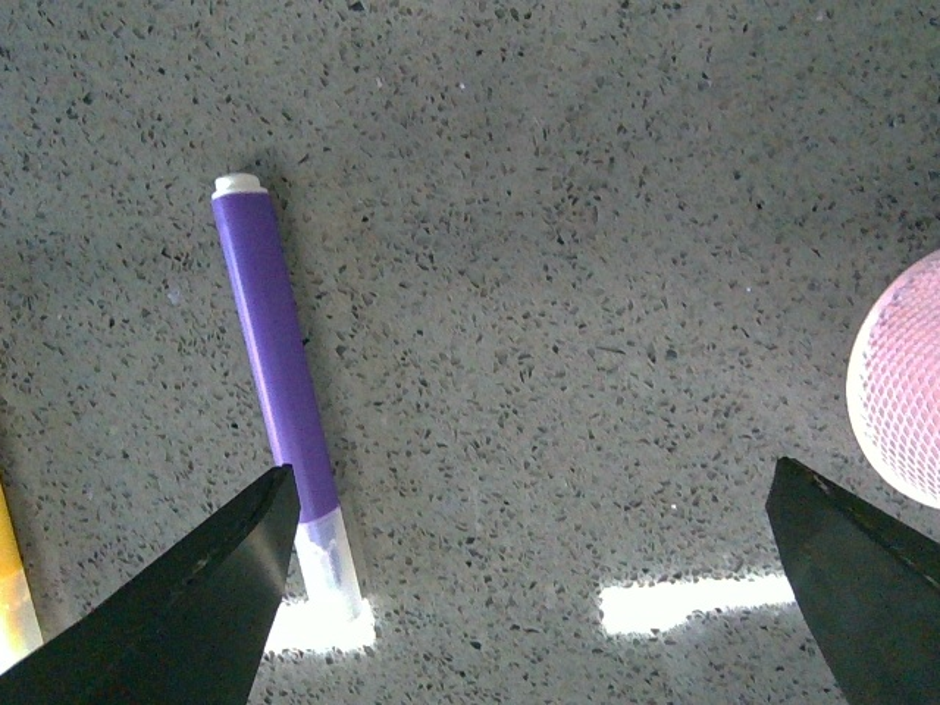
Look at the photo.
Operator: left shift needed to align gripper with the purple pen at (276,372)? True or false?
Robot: true
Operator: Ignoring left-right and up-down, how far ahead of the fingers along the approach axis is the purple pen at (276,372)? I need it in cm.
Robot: 6.2 centimeters
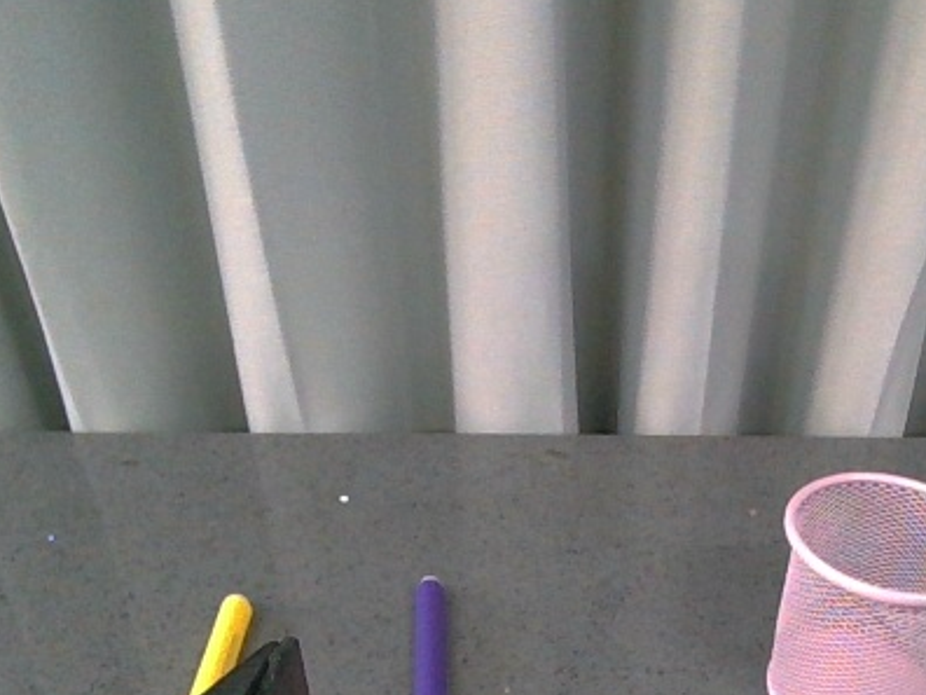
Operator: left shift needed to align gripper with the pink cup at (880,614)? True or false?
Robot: false
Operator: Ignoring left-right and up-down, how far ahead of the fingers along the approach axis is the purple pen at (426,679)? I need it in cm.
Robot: 25.3 centimeters
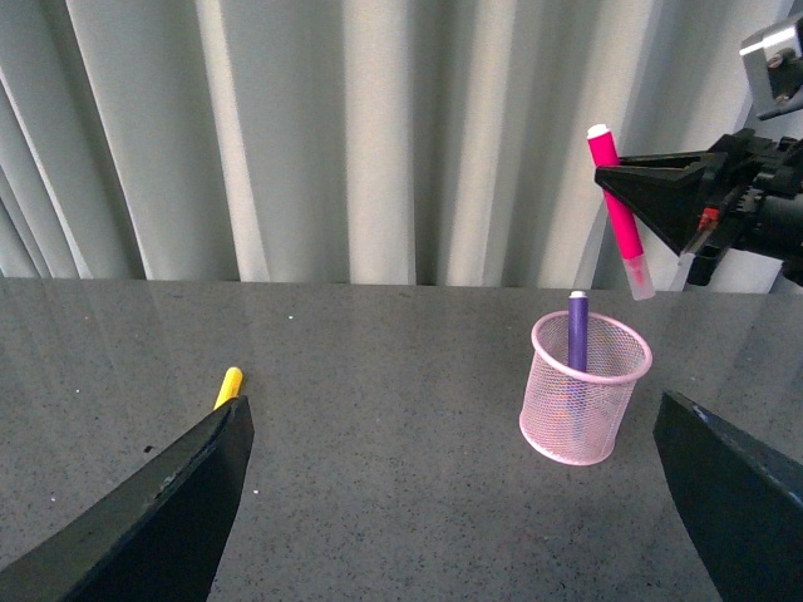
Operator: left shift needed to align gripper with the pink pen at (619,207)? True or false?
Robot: false
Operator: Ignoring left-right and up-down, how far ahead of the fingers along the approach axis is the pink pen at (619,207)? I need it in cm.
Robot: 23.2 centimeters
